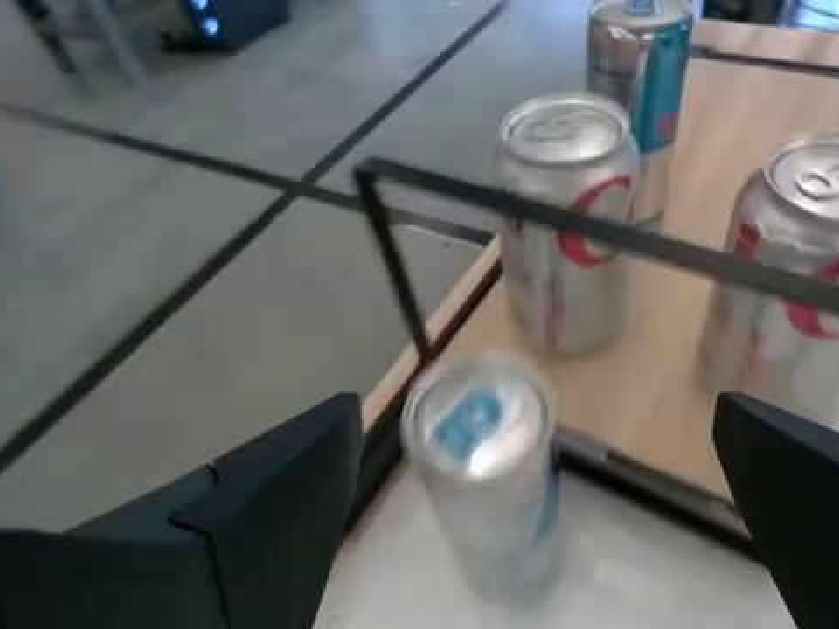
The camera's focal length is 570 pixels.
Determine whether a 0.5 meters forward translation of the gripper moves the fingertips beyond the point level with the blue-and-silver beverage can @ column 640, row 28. yes
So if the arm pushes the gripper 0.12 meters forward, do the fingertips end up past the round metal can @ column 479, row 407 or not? yes
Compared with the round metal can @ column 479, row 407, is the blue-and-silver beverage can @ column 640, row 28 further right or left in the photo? right
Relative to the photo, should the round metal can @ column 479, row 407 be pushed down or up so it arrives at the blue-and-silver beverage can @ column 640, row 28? up
